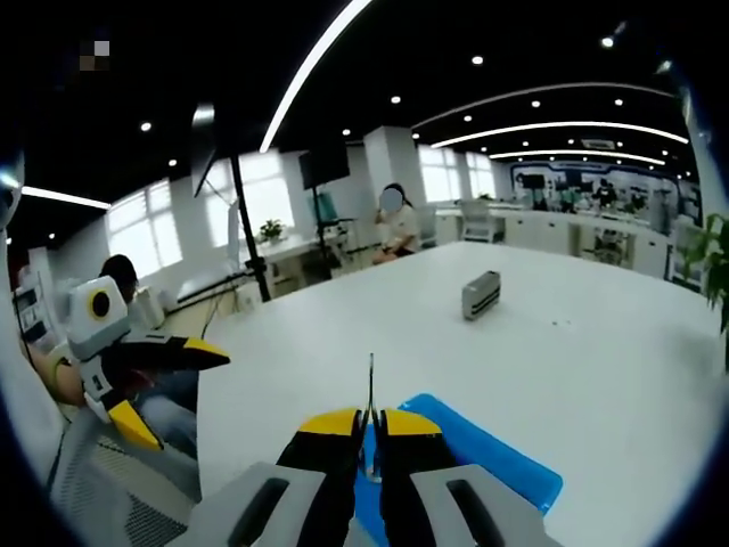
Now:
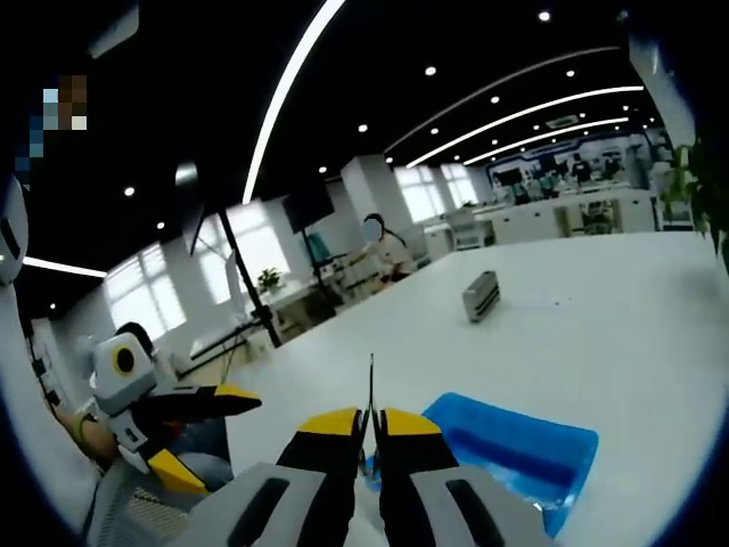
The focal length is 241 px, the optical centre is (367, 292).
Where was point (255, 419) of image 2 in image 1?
[229, 376]
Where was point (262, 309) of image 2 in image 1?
[257, 260]
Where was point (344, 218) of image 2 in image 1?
[358, 183]
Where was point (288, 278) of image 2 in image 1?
[291, 232]
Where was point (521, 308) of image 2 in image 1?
[517, 317]
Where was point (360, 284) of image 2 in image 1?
[360, 251]
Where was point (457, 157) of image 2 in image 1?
[484, 149]
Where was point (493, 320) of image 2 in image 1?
[487, 323]
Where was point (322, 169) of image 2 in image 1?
[346, 131]
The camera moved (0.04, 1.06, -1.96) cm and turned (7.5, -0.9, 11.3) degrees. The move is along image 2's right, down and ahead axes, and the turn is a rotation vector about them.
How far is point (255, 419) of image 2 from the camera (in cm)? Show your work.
Same point in image 1: (229, 376)
Lens distortion: too large to triangulate
Depth ~ 36.7 cm
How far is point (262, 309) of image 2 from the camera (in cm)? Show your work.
Same point in image 1: (257, 260)
Lens distortion: too large to triangulate
Depth ~ 87.7 cm
